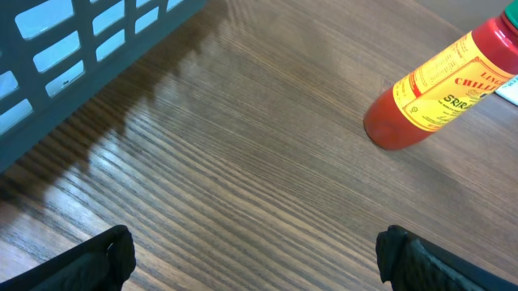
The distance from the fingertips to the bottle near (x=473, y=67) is 20.7 cm.
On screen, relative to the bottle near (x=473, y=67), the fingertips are lower.
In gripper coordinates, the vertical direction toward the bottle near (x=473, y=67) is up.
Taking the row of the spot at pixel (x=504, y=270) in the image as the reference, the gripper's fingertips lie above it.
